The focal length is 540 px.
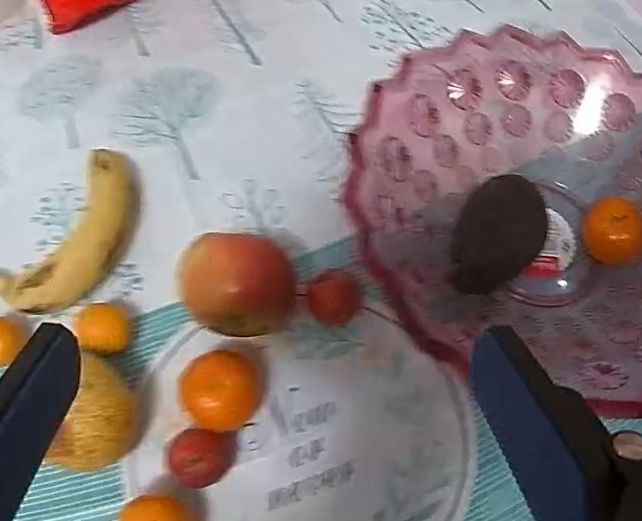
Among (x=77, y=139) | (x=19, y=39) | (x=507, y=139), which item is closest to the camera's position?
(x=507, y=139)

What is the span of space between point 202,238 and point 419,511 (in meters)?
0.200

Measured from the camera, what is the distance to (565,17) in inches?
18.42

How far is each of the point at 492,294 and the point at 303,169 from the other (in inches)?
6.32

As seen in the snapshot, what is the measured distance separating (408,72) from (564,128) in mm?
134

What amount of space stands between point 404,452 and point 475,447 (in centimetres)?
4.2

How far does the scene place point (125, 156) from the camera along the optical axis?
395 mm

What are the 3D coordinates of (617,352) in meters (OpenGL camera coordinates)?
(0.176, -0.059, -0.284)

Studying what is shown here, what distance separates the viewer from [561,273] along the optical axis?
1.121 feet

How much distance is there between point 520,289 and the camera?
1.109ft

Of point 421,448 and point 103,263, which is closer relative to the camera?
point 421,448

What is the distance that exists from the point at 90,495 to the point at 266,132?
0.287 metres

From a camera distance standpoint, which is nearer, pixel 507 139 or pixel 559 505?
pixel 559 505

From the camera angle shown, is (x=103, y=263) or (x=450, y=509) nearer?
(x=450, y=509)

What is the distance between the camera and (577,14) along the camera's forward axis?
47.0 centimetres

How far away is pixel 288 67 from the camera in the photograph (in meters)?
0.436

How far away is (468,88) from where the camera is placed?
0.364m

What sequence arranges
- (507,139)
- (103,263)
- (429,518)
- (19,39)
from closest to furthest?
(429,518)
(103,263)
(507,139)
(19,39)

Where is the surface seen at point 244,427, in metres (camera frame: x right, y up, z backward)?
(-0.043, -0.098, -0.305)

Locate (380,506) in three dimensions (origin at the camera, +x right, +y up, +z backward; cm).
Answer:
(3.6, -14.0, -28.3)

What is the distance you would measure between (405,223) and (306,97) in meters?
0.157

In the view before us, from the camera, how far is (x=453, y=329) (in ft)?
0.921

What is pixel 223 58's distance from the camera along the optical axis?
443 mm
